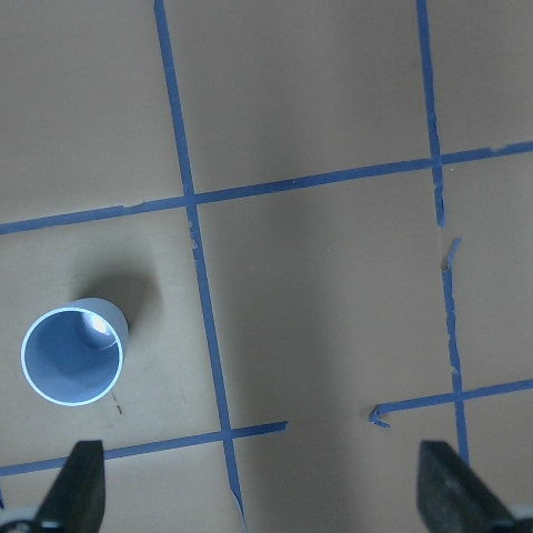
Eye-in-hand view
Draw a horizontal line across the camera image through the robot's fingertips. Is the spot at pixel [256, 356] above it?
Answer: Yes.
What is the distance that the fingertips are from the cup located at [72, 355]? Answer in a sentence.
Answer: The separation between the fingertips and the cup located at [72, 355] measures 14.2 inches.
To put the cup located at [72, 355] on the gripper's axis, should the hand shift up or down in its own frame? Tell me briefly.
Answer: You'd move down.
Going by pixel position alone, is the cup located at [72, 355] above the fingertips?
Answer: Yes.
